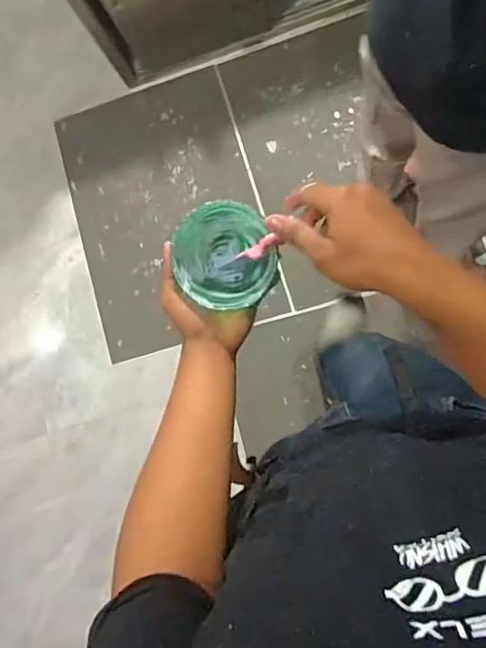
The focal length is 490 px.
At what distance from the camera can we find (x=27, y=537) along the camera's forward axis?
1552mm

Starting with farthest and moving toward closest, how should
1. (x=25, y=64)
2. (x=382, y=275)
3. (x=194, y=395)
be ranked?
(x=25, y=64) → (x=194, y=395) → (x=382, y=275)

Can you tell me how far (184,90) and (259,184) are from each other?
15.74 inches

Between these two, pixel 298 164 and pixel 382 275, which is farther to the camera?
pixel 298 164

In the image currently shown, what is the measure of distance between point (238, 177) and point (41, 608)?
4.502 feet

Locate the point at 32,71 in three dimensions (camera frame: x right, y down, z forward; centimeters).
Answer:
(-76.4, -92.4, 164.6)

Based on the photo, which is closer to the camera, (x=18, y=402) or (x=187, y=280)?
(x=187, y=280)

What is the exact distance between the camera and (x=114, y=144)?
1.51 m

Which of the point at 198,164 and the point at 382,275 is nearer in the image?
the point at 382,275

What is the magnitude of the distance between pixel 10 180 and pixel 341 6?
1.16 m

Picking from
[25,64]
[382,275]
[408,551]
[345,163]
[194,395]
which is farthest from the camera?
[25,64]

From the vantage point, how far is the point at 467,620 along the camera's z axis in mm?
254

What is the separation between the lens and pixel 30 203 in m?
1.54

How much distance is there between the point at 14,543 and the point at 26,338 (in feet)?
1.97

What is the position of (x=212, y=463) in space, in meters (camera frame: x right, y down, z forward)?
(-0.031, 0.131, 0.510)

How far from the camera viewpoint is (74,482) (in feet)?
5.14

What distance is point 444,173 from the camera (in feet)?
2.87

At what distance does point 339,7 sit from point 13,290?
4.393 feet

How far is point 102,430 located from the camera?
62.24 inches

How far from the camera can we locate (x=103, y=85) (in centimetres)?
153.0

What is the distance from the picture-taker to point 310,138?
147.7cm

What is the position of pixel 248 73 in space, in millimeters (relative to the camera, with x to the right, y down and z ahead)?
(18, -810, 1476)

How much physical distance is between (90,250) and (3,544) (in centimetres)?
91.0
